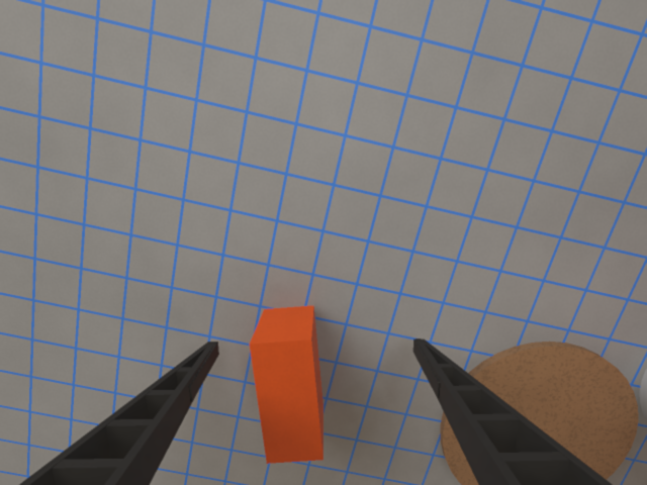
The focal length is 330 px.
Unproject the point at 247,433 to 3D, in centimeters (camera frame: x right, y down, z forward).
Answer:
(-3.7, 9.3, 16.0)

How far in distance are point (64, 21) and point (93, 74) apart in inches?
0.76

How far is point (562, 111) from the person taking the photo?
4.98 inches

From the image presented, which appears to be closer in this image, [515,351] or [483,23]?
[483,23]

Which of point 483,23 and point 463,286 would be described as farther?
point 463,286

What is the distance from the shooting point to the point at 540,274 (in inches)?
5.57

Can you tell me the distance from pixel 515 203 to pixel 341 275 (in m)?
0.077

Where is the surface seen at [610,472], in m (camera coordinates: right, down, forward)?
(0.139, 0.112, 0.160)

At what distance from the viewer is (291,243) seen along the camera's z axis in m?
0.139

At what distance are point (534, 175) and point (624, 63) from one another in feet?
0.163

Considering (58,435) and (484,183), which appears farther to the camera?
(58,435)

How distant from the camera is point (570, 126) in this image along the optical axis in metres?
0.128

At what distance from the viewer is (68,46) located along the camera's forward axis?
122 millimetres

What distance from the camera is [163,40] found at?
0.122m

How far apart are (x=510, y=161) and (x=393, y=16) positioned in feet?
0.232

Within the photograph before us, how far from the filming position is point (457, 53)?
122 mm

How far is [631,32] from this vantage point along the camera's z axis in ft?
0.395
